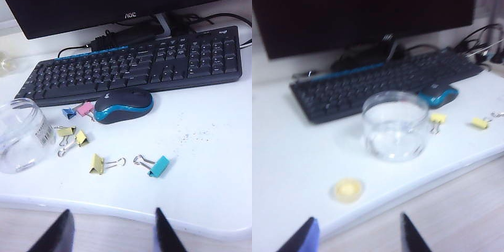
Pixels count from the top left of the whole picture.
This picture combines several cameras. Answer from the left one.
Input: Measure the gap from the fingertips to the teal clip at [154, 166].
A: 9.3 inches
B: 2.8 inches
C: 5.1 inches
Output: A: 9.3 inches
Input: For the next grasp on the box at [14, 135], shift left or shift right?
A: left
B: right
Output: A: left
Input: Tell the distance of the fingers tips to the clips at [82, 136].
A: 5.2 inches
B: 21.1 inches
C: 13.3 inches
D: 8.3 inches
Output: C: 13.3 inches
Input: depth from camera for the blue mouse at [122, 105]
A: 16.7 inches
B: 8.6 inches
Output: A: 16.7 inches
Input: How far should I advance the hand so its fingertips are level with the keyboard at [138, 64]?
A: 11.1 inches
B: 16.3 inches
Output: B: 16.3 inches
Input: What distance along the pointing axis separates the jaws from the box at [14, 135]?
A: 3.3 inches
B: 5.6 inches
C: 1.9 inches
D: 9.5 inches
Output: D: 9.5 inches
